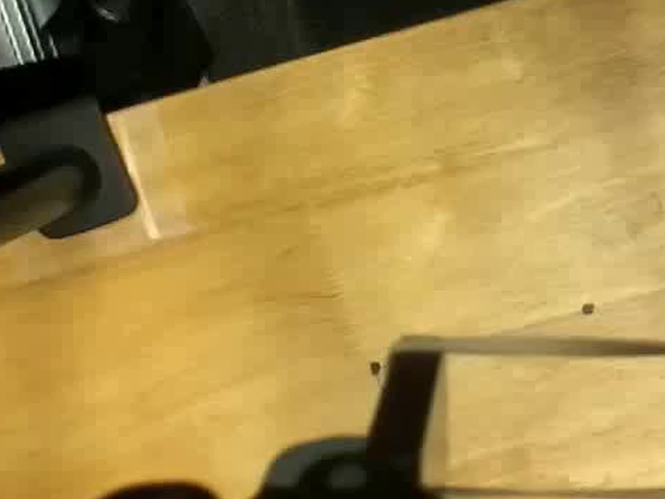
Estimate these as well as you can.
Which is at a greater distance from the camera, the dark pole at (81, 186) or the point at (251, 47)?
In this photo, of the dark pole at (81, 186) and the point at (251, 47), the more distant one is the point at (251, 47).
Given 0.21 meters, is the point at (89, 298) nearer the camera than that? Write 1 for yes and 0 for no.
0
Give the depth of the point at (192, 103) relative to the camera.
From the viewpoint of this photo, the point at (192, 103) is 0.473 meters away.
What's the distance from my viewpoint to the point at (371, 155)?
The z-distance from the camera to the point at (371, 155) is 0.465 meters.
